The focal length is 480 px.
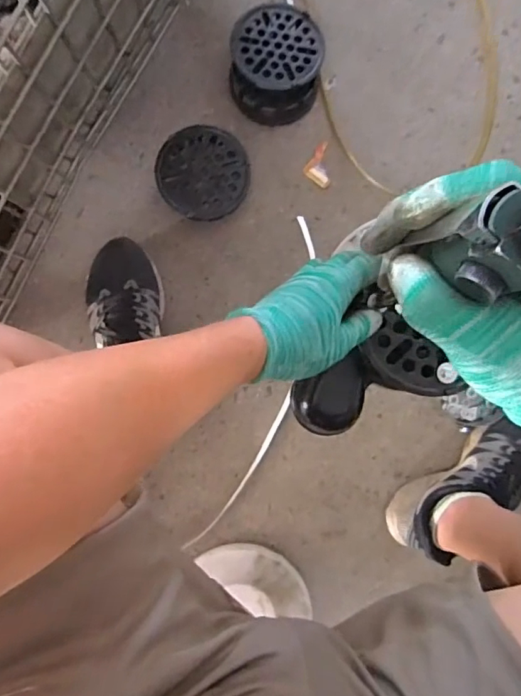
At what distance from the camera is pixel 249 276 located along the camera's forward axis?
0.729 metres

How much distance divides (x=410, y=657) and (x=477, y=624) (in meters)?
0.061

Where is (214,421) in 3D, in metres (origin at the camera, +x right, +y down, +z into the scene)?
(-0.069, 0.110, 0.733)

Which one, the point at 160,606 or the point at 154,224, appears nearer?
the point at 160,606

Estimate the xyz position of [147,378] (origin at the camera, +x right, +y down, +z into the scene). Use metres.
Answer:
(-0.060, 0.016, 0.258)

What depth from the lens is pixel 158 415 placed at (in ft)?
0.852

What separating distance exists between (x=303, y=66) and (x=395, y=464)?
60.6cm

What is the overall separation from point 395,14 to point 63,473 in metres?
0.824

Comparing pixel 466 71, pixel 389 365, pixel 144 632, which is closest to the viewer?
pixel 144 632

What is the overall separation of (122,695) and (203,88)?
75.2 cm

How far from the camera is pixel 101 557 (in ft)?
1.079

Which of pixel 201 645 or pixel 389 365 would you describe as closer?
pixel 201 645

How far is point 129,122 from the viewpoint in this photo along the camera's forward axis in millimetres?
725

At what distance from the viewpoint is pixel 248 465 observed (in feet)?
2.420

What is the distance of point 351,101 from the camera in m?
0.724

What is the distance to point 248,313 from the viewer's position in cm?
36.5

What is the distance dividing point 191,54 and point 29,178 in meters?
0.384

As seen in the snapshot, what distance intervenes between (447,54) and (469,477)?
628 millimetres

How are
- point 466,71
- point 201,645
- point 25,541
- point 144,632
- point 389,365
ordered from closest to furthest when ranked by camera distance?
1. point 25,541
2. point 144,632
3. point 201,645
4. point 389,365
5. point 466,71

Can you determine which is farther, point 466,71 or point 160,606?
point 466,71

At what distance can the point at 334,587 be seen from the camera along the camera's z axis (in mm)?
734

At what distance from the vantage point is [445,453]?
0.737m

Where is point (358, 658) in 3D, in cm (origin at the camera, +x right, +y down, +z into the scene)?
(8.1, 25.6, 40.5)
